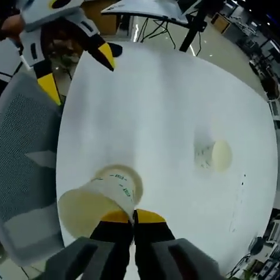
Question: Next, the distance between the surface at (80, 67) and the surface at (200, 229).
Answer: Roughly 62 cm

Question: I need to know which of the surface at (158, 70) and the surface at (109, 121) is farther from the camera.
Answer: The surface at (158, 70)

Question: Depth reading at the surface at (80, 67)?
Answer: Roughly 30 cm

Question: Find the distance between the surface at (163, 74) and the camera.
Answer: Roughly 34 cm

